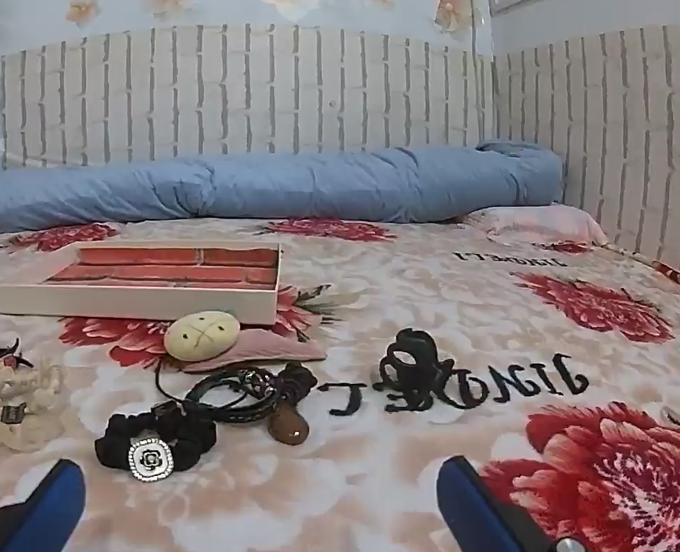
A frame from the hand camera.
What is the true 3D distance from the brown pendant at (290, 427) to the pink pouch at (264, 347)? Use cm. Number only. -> 9.6
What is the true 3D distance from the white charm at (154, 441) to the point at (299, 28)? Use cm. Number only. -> 147.3
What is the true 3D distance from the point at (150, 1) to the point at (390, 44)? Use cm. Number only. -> 85.1
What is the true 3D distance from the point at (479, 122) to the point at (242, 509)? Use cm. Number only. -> 167.8
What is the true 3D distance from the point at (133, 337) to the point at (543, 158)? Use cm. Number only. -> 118.6
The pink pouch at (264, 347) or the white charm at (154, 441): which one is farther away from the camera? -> pink pouch
